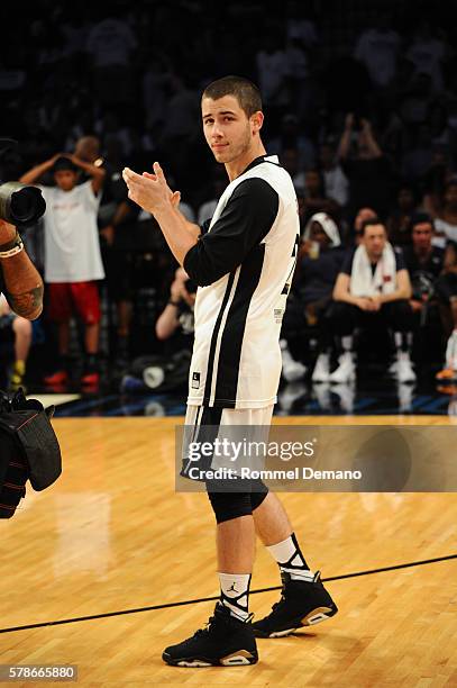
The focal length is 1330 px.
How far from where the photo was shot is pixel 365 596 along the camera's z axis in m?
5.05

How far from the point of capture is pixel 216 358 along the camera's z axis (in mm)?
4320

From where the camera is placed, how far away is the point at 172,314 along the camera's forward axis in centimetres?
1064

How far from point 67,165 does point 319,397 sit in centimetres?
315

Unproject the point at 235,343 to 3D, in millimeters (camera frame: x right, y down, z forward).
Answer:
(22, -2, 4316)

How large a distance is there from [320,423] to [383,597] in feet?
13.1

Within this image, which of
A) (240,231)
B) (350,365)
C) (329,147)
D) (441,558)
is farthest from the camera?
(329,147)

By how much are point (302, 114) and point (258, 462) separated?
10.3 meters

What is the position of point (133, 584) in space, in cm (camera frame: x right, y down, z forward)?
(-38, 95, 530)

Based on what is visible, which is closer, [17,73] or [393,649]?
[393,649]

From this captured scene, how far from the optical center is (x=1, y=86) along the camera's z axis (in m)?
15.3

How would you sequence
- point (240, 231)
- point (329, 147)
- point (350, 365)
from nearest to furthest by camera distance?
point (240, 231), point (350, 365), point (329, 147)

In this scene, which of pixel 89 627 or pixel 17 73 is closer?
pixel 89 627

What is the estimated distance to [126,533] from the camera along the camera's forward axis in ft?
20.2

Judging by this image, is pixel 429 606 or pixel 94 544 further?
pixel 94 544

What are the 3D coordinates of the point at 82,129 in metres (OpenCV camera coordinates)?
(-1.56, -2.29, 14.27)

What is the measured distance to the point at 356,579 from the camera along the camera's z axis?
531 centimetres

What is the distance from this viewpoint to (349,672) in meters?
4.18

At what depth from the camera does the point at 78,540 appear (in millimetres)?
6016

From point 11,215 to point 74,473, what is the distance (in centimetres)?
422

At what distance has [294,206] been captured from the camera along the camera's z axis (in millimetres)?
4398

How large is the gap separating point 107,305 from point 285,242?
28.6ft

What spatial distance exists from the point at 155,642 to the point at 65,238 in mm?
7535
